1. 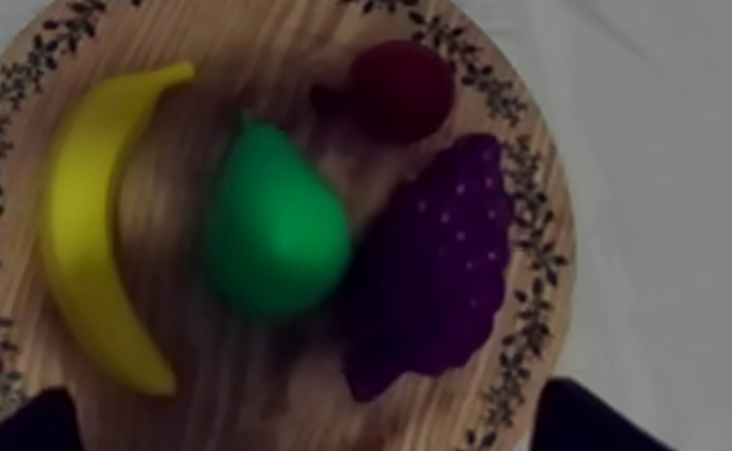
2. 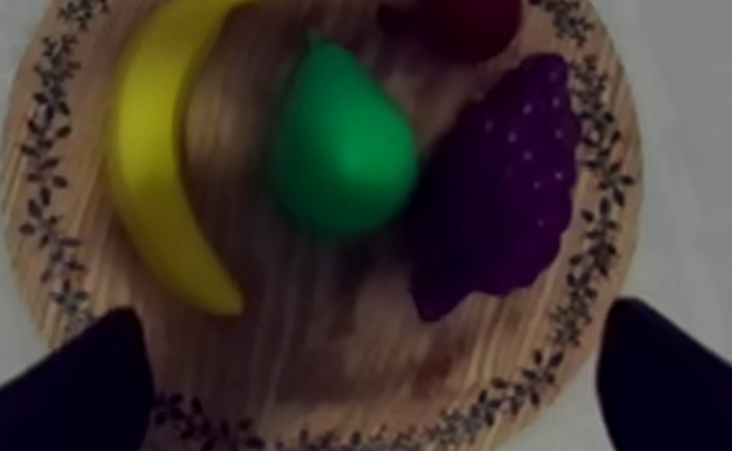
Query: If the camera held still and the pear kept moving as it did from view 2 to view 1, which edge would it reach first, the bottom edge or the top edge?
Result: the bottom edge
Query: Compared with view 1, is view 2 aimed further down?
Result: yes
